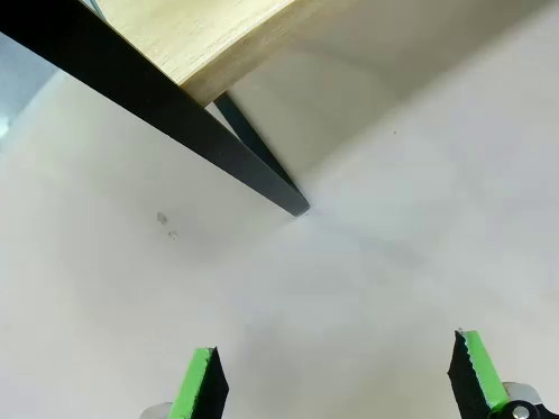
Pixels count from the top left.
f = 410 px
From where the picture was taken, point (5, 347) is about 0.289m away.
The camera sees point (386, 203) at a depth of 0.234m.
Looking through the camera, point (539, 293) is about 0.203m away.
Of point (337, 127) and point (470, 294), the one with the larger depth is point (337, 127).
